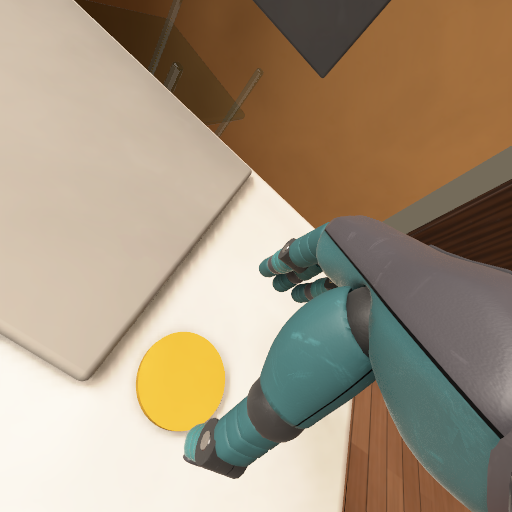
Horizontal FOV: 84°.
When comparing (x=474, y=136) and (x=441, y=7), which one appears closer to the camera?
(x=441, y=7)

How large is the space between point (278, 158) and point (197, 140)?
4.036 ft

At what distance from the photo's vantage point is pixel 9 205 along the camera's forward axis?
0.611ft

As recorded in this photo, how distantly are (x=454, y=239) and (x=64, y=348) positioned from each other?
5.500 feet

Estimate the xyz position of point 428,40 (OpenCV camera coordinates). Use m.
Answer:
(0.620, -0.775, 1.015)

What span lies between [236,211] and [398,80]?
3.831 ft

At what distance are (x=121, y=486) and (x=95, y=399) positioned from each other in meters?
0.05

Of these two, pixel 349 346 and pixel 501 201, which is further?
pixel 501 201

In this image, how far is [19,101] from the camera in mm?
223

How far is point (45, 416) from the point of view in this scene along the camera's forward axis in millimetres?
160

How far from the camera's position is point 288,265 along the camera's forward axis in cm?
17.0

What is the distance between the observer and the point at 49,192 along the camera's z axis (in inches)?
8.08

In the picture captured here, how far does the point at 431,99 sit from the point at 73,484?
1.46 meters

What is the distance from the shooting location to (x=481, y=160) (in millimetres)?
1195

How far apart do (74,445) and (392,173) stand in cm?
149.3

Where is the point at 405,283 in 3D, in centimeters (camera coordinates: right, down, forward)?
(3.6, 0.7, 6.8)

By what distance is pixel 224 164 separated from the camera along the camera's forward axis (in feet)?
1.13

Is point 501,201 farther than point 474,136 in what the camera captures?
Yes

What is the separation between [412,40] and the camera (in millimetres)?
1029

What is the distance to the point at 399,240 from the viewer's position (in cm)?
8.9

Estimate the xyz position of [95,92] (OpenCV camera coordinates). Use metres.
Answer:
(-0.156, -0.158, 0.274)

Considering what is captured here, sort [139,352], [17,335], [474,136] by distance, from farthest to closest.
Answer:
1. [474,136]
2. [139,352]
3. [17,335]

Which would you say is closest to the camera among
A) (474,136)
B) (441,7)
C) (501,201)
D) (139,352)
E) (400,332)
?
(400,332)
